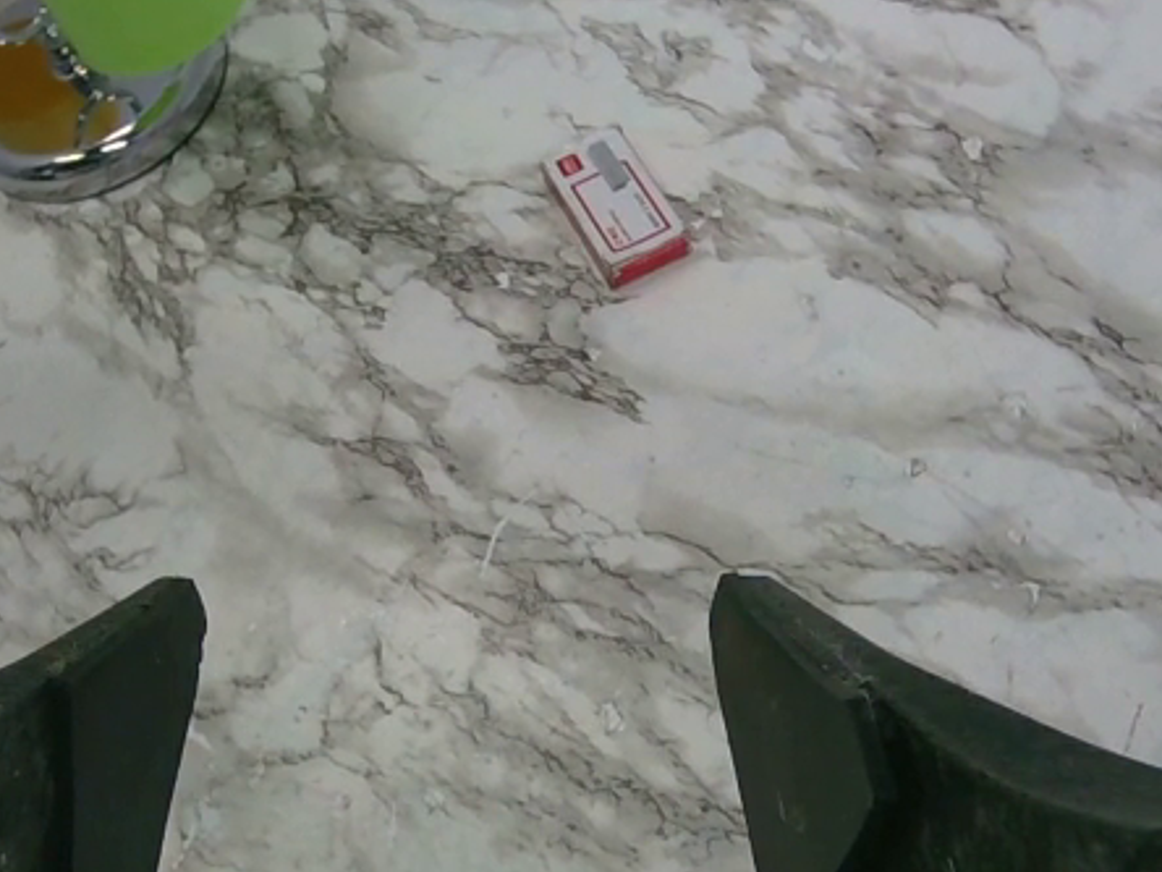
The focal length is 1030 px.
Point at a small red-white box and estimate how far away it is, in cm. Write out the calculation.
Position in the image: (629, 226)
Opposite edges: (579, 229), (656, 185)
Span in pixels = sqrt((656 - 579)**2 + (229 - 185)**2) = 89 px
Actual span ~ 3.8 cm
Distance from the camera = focal length * actual span / span in pixels = 1030 * 3.8 / 89 = 44.0 cm
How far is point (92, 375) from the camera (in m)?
0.46
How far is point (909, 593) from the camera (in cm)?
35.9
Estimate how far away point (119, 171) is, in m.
0.51
